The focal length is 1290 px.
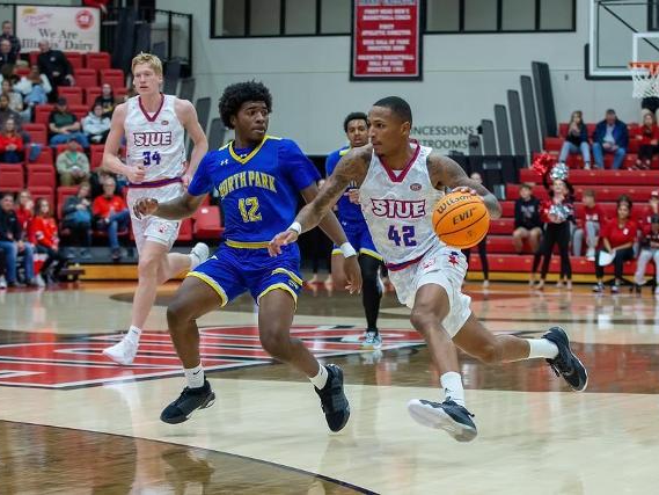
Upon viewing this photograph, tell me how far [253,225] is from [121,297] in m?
11.6

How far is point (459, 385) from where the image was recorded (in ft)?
21.4

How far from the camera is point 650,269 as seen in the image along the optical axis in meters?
22.8

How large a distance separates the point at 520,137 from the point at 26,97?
33.7ft

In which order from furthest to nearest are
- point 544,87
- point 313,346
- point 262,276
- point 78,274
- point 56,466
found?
point 544,87
point 78,274
point 313,346
point 262,276
point 56,466

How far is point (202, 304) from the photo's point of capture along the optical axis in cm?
710

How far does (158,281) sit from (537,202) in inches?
591

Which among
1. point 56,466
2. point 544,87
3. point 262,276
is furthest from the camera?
point 544,87

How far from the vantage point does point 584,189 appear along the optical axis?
2481cm

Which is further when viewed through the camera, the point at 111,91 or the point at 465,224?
the point at 111,91

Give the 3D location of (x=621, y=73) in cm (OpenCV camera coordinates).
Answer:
(522, -311, 2318)

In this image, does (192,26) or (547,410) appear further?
(192,26)

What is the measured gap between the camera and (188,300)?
7059mm

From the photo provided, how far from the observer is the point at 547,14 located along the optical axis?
93.3 ft

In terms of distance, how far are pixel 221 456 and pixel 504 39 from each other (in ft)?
77.0

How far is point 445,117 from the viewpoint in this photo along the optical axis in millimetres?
28947

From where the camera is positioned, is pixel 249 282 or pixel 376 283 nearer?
pixel 249 282

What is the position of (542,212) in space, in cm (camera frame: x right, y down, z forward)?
(370, -60, 2249)

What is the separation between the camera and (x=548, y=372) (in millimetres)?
9672

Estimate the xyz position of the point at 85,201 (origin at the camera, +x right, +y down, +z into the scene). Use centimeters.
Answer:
(-427, -81, 2257)

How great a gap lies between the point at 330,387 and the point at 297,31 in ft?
78.6

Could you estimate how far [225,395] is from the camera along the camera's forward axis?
8.42 m

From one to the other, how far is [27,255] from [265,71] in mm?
10604
